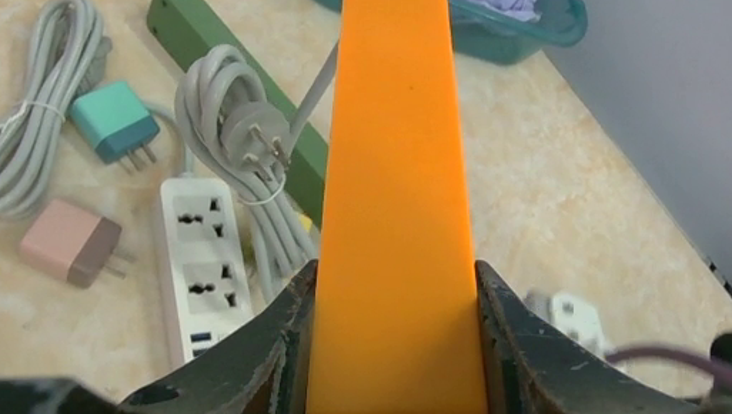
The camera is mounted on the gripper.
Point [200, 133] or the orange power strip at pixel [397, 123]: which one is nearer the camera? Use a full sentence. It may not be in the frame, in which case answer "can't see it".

Of point [200, 133] and the orange power strip at pixel [397, 123], the shallower in depth is the orange power strip at pixel [397, 123].

